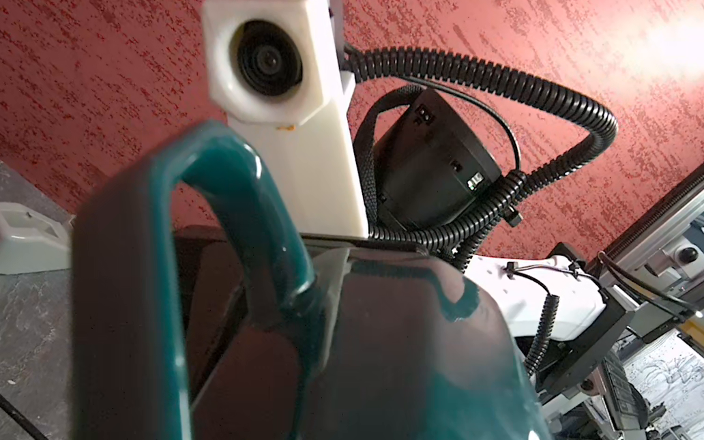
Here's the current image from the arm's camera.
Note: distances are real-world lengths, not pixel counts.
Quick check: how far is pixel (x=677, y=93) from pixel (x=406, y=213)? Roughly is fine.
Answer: 26 inches
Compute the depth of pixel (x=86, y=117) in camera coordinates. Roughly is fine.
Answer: 27 inches
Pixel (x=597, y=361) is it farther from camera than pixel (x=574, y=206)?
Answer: no
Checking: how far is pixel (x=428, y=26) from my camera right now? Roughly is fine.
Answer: 26 inches
